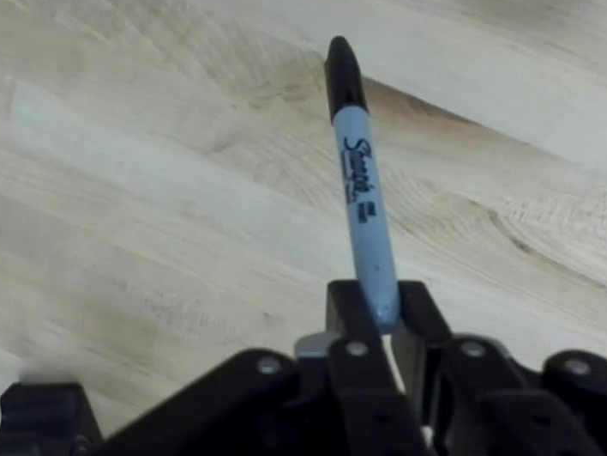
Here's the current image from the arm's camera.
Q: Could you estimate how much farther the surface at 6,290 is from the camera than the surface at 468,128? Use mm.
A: 95 millimetres.
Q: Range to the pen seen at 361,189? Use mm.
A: 181 millimetres.
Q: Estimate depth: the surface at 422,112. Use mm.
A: 376 millimetres.
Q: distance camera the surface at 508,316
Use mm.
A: 405 millimetres.
